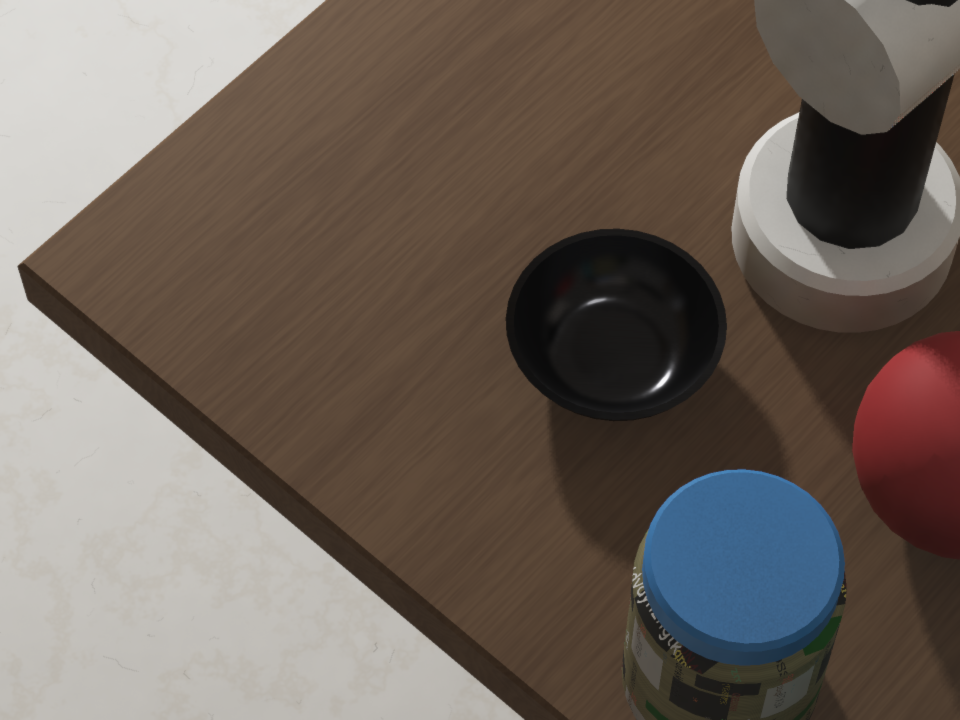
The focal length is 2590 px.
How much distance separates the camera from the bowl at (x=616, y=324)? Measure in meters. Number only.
0.974
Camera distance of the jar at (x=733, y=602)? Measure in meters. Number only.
0.811
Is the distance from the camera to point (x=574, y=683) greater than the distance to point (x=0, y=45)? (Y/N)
N
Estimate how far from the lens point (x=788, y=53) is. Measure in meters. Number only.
0.867
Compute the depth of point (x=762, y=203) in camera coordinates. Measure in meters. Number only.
0.963
